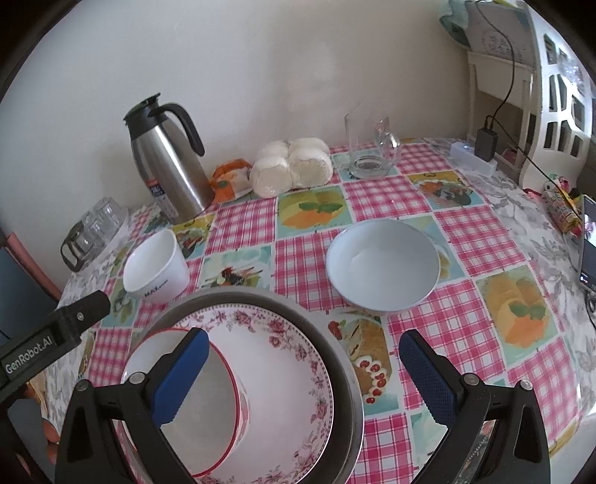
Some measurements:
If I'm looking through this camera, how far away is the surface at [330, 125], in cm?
It's 50.4 cm away.

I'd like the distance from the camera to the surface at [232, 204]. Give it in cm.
Close to 42.9 cm.

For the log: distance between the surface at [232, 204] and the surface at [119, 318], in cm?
I'd say 31.3 cm.

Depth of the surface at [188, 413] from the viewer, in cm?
It's roughly 16.4 cm from the lens.

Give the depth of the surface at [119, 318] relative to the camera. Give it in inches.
It's roughly 12.0 in from the lens.

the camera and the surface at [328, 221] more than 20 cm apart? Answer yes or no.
yes

